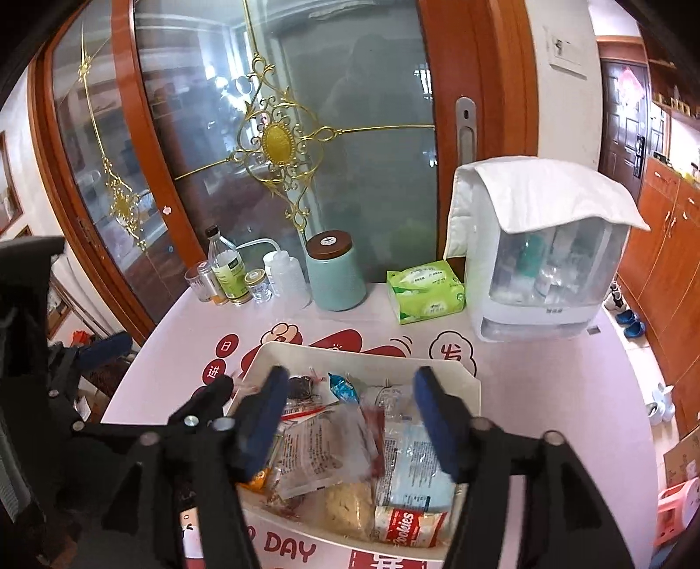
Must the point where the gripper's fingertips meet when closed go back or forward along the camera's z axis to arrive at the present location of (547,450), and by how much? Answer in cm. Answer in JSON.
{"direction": "back", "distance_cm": 7.3}

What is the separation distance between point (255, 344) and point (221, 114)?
47.4 cm

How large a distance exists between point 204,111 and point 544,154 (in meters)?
0.651

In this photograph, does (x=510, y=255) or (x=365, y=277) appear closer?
(x=510, y=255)

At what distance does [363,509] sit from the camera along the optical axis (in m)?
0.226

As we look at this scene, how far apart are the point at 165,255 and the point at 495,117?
3.162 ft

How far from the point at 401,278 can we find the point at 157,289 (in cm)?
93.9

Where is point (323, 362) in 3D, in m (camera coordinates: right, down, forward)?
(-0.039, 0.088, 0.378)

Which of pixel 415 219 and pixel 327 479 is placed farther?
pixel 415 219

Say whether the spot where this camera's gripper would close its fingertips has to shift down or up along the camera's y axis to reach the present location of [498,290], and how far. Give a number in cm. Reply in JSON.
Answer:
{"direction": "up", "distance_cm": 5.2}

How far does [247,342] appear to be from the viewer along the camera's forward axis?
0.510 m

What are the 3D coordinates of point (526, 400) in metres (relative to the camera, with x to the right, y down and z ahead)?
(0.269, 0.151, 0.325)

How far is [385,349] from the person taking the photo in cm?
44.9

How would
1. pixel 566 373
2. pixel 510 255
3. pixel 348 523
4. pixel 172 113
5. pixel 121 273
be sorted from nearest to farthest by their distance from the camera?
pixel 348 523 < pixel 510 255 < pixel 566 373 < pixel 172 113 < pixel 121 273

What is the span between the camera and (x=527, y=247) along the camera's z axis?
29.8 cm

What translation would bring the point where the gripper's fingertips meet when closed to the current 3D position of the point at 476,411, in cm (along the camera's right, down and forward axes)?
(14.3, 8.9, 13.6)

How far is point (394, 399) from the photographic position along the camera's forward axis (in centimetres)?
32.0

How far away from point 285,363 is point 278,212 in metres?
0.319

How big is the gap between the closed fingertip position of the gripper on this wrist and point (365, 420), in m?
0.203

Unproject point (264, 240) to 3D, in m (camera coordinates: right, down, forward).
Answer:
(-0.192, -0.135, 0.563)

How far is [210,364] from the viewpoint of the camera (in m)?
0.477

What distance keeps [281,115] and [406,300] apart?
40.5 cm

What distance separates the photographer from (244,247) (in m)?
0.584

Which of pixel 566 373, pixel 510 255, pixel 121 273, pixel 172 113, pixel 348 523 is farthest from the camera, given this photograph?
pixel 121 273

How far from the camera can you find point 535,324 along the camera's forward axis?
33.9 centimetres

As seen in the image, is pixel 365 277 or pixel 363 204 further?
pixel 365 277

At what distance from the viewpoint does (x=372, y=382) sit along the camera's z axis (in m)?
0.382
